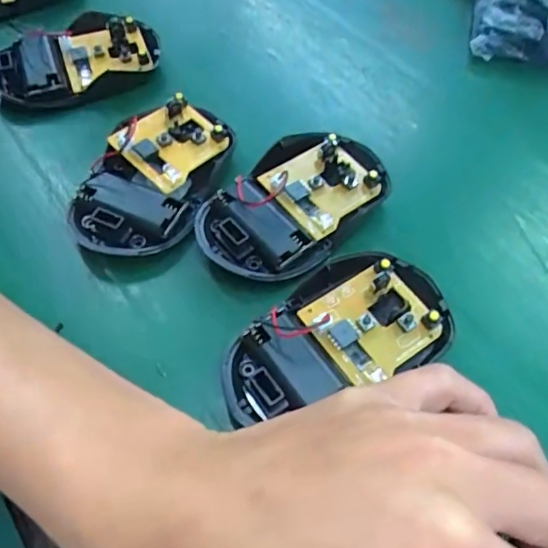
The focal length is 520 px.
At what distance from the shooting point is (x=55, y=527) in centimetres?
13.8

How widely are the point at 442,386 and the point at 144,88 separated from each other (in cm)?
23.9

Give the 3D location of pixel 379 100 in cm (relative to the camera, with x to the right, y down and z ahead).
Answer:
(6.2, -10.2, 30.8)

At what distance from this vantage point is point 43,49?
297mm

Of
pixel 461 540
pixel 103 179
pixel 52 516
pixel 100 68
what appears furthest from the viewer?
pixel 100 68

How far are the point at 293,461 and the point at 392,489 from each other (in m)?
0.03

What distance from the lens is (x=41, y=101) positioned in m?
0.28

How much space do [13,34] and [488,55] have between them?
0.923ft

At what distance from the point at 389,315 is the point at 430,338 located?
1.9cm

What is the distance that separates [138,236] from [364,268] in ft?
0.33

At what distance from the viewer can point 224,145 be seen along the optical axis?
26.4 cm

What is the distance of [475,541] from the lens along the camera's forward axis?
0.378 feet

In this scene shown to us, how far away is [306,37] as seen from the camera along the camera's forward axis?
0.33 m

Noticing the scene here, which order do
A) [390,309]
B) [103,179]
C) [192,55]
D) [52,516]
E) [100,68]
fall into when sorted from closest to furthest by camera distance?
[52,516] < [390,309] < [103,179] < [100,68] < [192,55]

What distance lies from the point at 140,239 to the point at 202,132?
0.217ft

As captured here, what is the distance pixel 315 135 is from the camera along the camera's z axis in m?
0.27

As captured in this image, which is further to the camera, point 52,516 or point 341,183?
point 341,183

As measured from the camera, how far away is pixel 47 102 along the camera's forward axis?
28.6 centimetres

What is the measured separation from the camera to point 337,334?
20.7 cm

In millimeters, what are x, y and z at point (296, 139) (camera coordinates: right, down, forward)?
(12, -68, 264)

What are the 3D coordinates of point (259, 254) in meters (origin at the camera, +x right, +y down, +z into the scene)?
(-0.006, -0.009, 0.230)

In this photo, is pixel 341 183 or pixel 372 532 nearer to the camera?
pixel 372 532

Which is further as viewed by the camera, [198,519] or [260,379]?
[260,379]
